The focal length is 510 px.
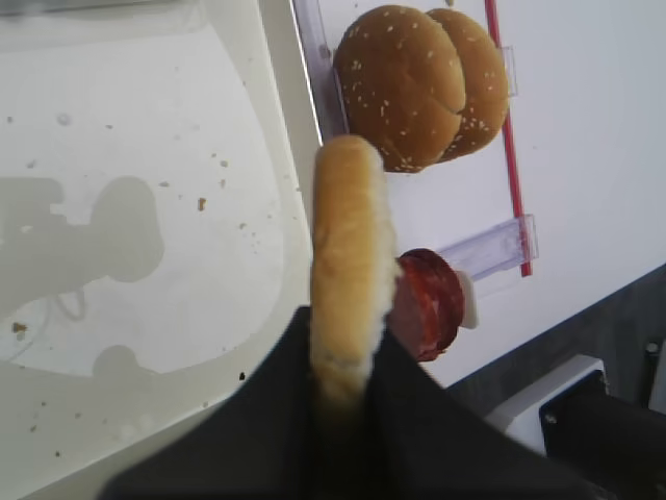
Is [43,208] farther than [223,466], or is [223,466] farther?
[43,208]

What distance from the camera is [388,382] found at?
0.271ft

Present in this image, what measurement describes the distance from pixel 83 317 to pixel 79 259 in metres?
0.029

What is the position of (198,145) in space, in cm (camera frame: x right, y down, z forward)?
(-7.5, -4.4, 28.1)

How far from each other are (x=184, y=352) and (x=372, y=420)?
0.736 feet

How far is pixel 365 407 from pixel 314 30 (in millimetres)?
244

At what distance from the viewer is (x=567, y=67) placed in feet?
1.430

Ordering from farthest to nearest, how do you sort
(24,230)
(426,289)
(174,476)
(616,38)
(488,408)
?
(616,38)
(488,408)
(426,289)
(24,230)
(174,476)

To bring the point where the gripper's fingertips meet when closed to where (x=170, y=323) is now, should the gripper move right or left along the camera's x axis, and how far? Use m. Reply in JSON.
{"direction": "left", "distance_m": 0.090}

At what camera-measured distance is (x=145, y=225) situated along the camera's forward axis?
0.269 m

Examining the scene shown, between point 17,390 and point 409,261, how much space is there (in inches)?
8.39

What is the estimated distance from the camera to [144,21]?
26.4 cm

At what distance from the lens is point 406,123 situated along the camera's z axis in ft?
0.856

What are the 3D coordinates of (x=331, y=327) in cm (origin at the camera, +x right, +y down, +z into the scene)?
(0.0, 1.8, 8.9)

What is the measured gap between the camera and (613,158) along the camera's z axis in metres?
0.477

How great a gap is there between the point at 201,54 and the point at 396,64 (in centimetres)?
10.8

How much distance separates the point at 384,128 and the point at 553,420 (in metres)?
0.290

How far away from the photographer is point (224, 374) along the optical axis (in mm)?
297

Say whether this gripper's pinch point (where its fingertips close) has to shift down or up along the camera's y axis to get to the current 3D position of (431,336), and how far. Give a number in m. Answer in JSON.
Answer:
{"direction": "down", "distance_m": 0.034}

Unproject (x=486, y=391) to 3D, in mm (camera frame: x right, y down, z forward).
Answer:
(123, 134, 414)

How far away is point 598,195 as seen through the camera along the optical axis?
0.470 m

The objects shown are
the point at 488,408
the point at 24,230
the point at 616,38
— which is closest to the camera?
the point at 24,230

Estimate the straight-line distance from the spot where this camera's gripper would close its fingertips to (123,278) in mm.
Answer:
181

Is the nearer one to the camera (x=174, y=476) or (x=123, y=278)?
(x=174, y=476)

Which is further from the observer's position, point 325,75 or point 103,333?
point 325,75

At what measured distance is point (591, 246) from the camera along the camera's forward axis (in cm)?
47.1

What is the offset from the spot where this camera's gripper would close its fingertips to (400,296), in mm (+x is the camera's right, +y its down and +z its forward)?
(37, 13, 175)
